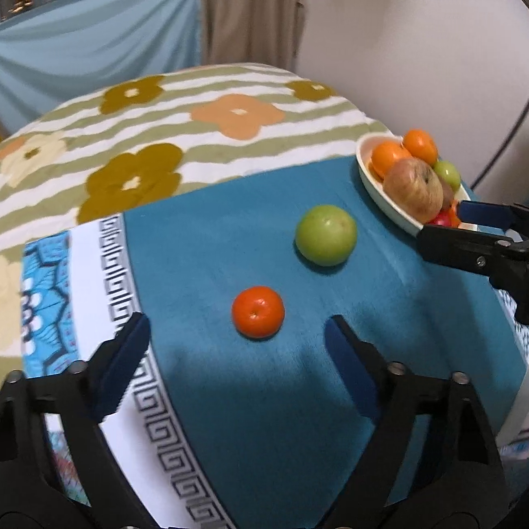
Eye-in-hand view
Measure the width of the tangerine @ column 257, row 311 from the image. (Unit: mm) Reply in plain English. The real-world width of the tangerine @ column 257, row 311 is close to 36 millimeters.
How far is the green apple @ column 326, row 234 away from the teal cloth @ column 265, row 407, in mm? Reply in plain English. distance from the green apple @ column 326, row 234 to the teal cloth @ column 265, row 407 is roughly 135 millimeters
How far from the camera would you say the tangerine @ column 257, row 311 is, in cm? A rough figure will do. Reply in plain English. The z-distance from the camera to the tangerine @ column 257, row 311 is 16 centimeters.
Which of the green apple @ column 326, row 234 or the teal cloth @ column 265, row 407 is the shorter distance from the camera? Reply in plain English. Of the teal cloth @ column 265, row 407 and the green apple @ column 326, row 234, the one nearer the lens is the teal cloth.
